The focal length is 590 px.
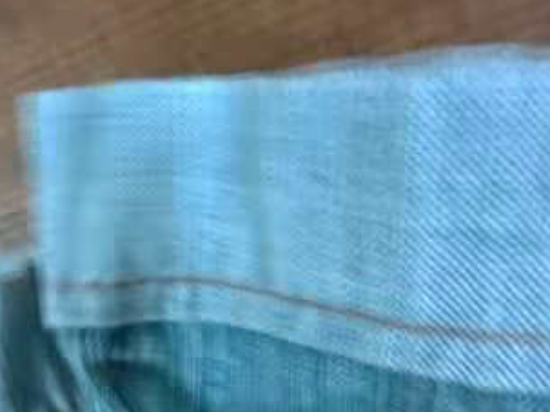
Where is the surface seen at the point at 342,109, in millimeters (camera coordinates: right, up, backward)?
(8, 12, -79)

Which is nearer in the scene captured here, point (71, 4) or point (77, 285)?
point (77, 285)

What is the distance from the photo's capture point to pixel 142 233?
86mm

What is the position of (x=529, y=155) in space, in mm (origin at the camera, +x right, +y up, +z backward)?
(29, 6, -75)

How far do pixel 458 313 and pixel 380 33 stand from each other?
0.049 metres

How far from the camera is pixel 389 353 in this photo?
0.080m

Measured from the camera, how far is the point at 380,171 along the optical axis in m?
0.078

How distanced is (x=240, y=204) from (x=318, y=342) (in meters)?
0.022

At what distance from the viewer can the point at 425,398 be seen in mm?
81

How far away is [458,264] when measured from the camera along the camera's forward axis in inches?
3.03

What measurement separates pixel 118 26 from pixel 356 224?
0.061 m

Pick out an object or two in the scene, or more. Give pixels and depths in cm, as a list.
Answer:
- turned-over hem (320, 195): 8.1 cm

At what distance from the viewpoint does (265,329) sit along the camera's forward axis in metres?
0.085

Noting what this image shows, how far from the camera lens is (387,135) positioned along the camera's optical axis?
0.077 meters

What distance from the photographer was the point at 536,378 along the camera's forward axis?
78mm

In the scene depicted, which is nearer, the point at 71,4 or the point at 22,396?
the point at 22,396

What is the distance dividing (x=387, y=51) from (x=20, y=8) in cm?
7.0
